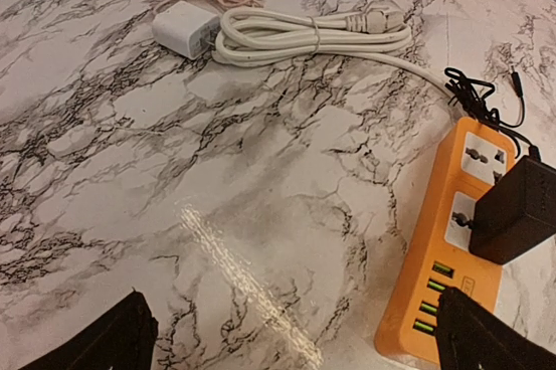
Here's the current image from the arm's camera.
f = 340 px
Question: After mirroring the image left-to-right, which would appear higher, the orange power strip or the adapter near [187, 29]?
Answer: the adapter

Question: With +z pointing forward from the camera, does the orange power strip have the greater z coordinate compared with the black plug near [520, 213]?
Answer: yes

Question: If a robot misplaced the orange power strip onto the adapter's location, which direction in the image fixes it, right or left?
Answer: right

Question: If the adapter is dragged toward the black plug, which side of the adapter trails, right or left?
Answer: left

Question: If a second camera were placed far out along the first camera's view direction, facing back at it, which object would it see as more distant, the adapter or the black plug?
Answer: the black plug

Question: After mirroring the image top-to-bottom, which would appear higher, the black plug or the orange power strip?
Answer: the black plug

